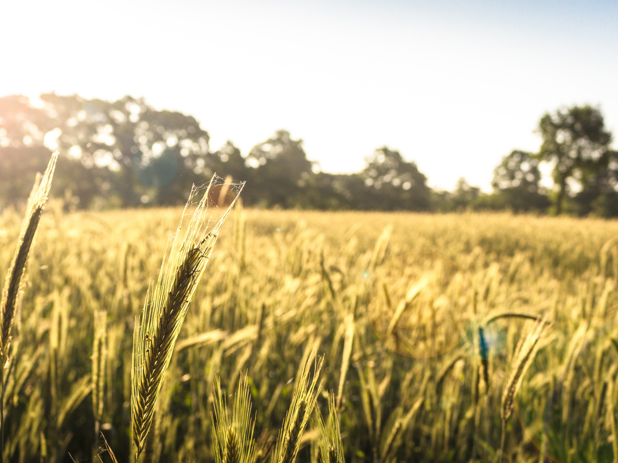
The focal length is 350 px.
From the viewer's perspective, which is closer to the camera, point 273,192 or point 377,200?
point 273,192

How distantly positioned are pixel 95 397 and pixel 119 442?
742mm

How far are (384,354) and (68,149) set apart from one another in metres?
22.2

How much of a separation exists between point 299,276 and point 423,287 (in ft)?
2.24

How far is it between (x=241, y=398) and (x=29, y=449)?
90 cm

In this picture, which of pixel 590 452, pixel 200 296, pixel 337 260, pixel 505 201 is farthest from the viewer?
pixel 505 201

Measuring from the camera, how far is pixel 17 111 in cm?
1836

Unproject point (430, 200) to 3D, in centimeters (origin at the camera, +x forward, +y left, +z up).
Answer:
(3650, -1214, 314)

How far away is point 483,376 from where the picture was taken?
2.34 ft

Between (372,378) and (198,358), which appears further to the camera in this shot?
(198,358)

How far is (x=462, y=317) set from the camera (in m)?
1.87

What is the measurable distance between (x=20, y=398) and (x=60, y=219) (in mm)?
1473

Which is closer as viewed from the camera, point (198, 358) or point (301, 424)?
point (301, 424)

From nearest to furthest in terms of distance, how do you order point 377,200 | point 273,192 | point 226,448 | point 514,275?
1. point 226,448
2. point 514,275
3. point 273,192
4. point 377,200

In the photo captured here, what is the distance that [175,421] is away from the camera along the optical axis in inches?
37.3

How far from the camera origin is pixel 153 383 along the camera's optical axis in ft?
1.08

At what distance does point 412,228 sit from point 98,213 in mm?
8868

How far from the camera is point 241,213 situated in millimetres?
1102

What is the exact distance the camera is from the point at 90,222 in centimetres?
325

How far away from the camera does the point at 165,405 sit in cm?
70

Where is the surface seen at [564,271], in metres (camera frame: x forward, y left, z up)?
(5.20, -3.54, -0.55)

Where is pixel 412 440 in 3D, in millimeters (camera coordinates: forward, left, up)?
(1303, -370, -756)

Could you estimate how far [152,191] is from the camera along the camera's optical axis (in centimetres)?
2063
